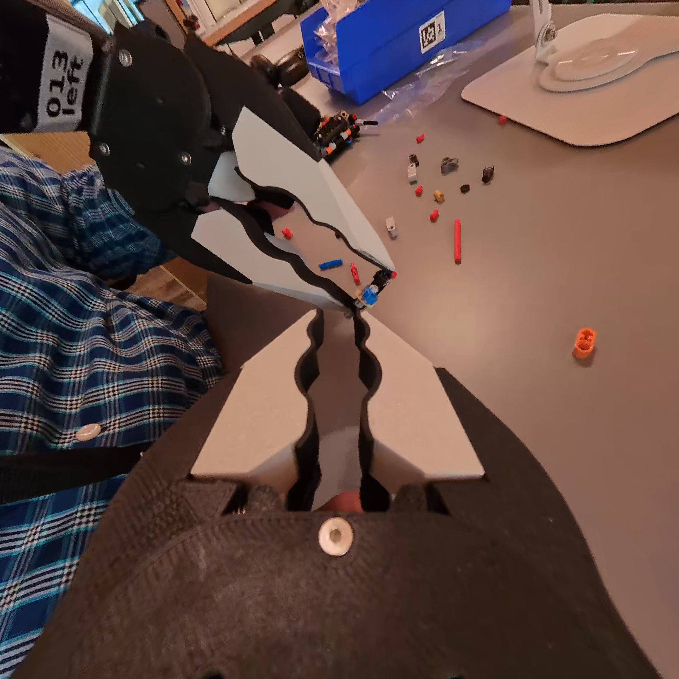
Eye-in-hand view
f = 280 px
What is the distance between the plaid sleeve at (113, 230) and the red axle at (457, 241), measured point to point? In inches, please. 12.8
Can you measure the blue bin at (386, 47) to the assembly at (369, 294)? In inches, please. 19.3
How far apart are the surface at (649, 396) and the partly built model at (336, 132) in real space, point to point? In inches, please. 16.8
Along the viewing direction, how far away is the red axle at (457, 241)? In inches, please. 9.0
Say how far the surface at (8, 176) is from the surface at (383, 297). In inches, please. 13.1
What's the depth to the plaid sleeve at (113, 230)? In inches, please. 11.1
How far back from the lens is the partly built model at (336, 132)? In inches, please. 15.2
